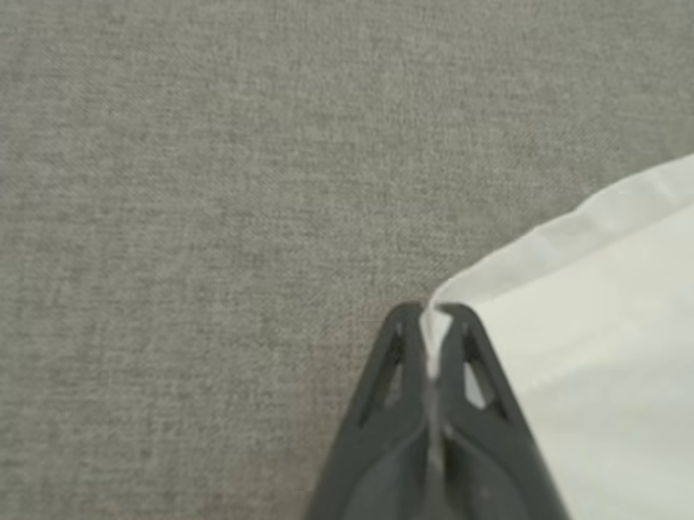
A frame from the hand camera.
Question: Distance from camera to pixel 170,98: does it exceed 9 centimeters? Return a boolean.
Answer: True

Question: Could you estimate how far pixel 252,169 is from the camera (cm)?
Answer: 14.0 centimeters

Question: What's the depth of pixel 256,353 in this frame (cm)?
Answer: 11.9 centimeters

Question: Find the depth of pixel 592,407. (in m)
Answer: 0.111 meters

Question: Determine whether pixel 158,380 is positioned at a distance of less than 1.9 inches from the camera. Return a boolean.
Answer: False

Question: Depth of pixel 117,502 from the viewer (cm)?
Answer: 10.5 centimeters

